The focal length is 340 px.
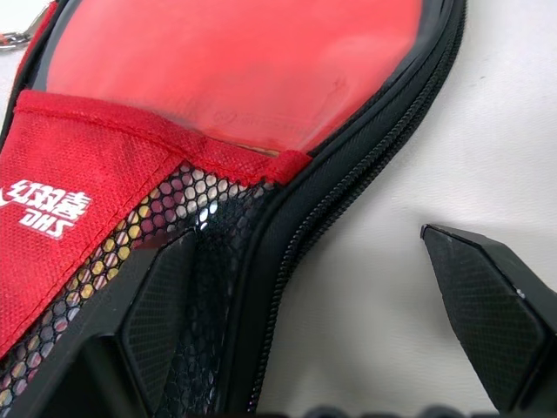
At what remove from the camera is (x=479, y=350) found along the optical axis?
2.97 inches

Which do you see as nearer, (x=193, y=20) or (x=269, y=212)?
(x=269, y=212)

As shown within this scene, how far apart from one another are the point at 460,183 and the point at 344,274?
0.152 feet

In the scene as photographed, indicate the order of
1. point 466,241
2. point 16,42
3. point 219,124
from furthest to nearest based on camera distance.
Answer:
point 16,42 → point 219,124 → point 466,241

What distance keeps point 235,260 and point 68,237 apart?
0.178 feet

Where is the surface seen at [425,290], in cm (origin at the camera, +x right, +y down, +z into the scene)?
(4.5, 2.4, 10.1)

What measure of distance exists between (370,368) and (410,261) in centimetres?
3.3

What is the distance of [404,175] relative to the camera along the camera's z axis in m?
0.111

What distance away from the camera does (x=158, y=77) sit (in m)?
0.128

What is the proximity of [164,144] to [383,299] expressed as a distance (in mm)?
81

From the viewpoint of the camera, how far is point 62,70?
0.151 meters

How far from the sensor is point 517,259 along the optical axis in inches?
2.83

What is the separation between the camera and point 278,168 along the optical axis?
9.2 centimetres

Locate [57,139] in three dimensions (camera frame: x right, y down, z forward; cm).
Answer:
(-7.7, -2.5, 12.2)

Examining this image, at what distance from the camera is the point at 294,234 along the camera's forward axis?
0.092m

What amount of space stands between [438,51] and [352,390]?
0.337ft

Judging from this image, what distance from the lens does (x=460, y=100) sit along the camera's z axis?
0.114m

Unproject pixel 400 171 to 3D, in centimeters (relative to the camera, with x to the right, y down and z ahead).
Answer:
(4.2, -1.2, 11.2)

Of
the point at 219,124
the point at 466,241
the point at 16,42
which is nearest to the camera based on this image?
the point at 466,241

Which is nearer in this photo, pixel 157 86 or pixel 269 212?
pixel 269 212

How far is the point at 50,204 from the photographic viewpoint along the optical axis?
0.111 meters

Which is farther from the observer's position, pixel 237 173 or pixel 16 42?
pixel 16 42

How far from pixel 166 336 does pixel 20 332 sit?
0.179 feet
